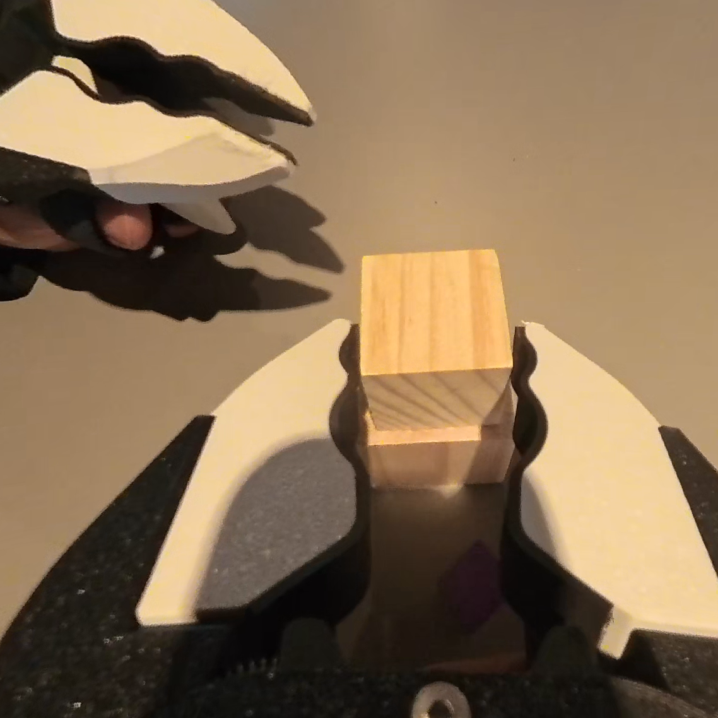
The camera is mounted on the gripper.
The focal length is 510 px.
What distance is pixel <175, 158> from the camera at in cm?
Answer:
15.4
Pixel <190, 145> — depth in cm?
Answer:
15.2
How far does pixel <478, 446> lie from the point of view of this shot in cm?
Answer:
15.6
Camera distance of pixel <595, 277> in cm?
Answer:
23.3
